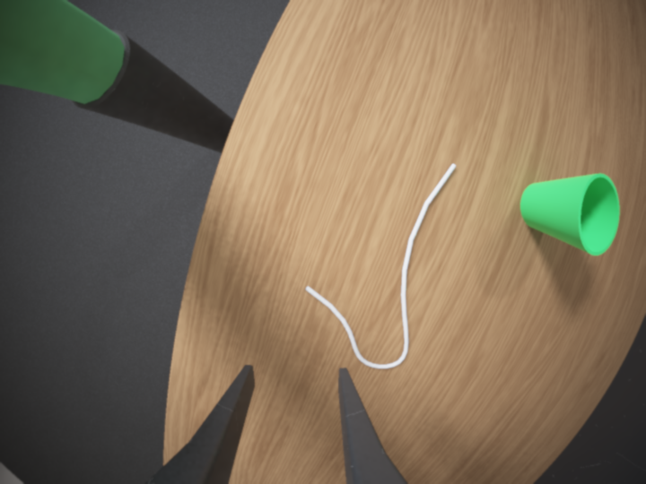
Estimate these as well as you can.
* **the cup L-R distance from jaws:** Right: 21 cm
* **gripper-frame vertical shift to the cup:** Up: 8 cm
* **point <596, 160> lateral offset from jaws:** Right: 36 cm
